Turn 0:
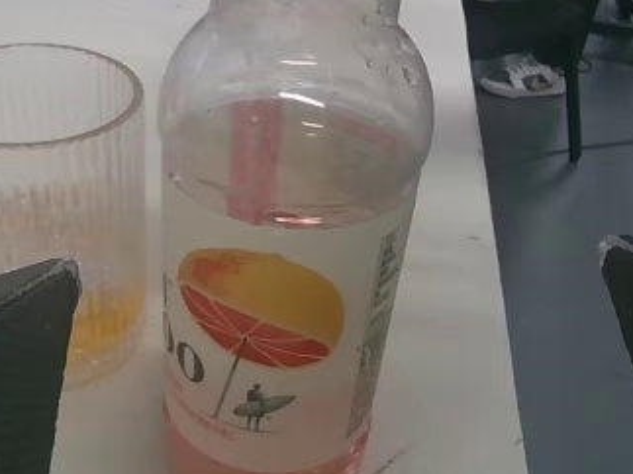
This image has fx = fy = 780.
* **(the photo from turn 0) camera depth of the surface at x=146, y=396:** 258 mm
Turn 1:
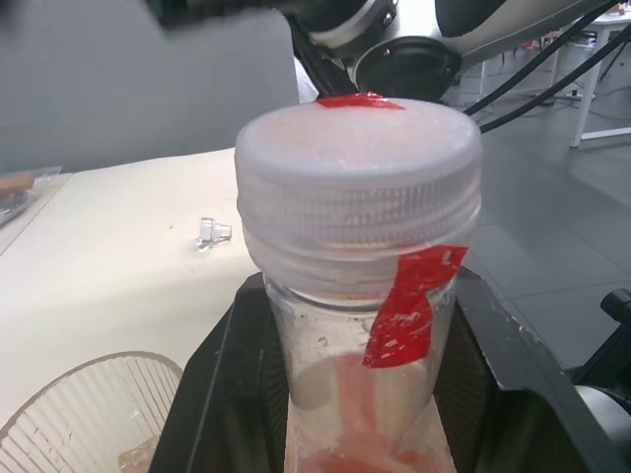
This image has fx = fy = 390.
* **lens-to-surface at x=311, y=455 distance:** 79 mm
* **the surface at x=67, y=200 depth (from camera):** 533 mm
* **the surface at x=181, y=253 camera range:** 391 mm
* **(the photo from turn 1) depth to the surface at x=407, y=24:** 237 mm
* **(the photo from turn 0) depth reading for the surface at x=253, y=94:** 161 mm
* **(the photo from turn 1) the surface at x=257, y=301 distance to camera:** 69 mm
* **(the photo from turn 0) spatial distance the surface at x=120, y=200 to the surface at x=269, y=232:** 72 mm
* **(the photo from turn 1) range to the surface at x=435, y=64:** 246 mm
